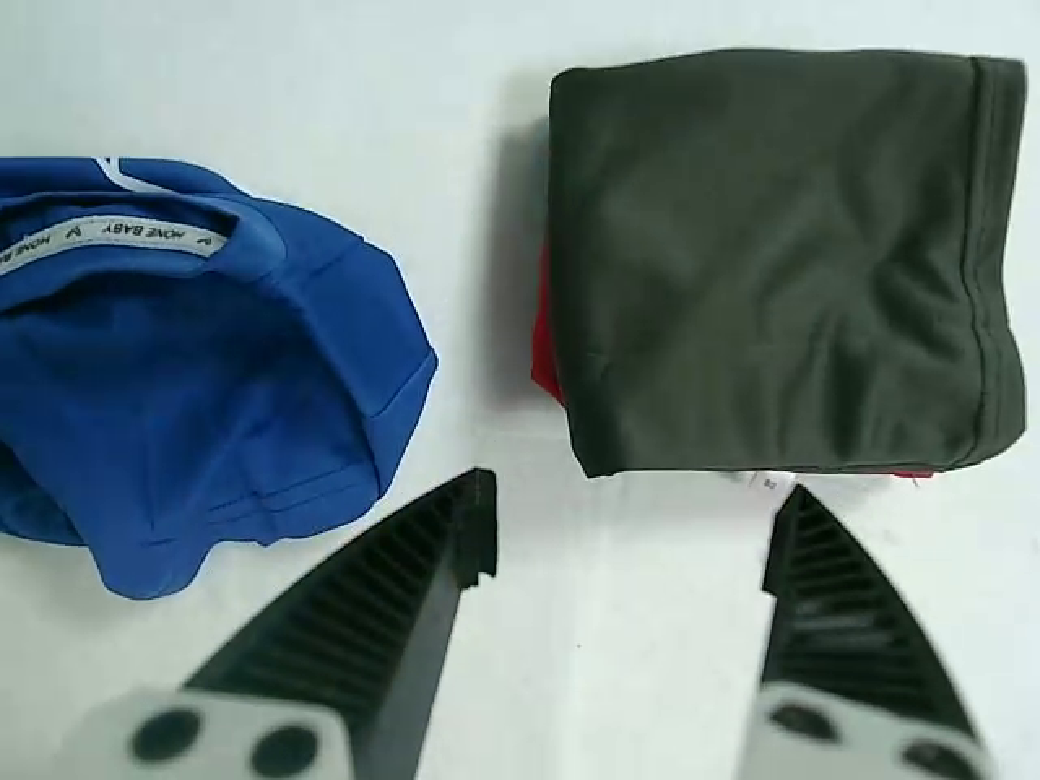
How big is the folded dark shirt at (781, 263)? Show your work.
Real span ≈ 16.3 cm
Opposite edges: (551, 263), (1001, 263)
Span in pixels = 1001 - 551 = 450 px
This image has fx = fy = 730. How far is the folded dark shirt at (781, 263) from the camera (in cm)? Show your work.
Depth = focal length · real span / span in pixels = 730 · 16.3 / 450 = 26.4 cm
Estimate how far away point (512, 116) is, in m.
0.31
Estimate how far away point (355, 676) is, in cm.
8.6
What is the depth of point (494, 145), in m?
0.31
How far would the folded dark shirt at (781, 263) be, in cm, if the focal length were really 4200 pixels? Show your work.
Depth = focal length · real span / span in pixels = 4200 · 16.3 / 450 = 152.1 cm
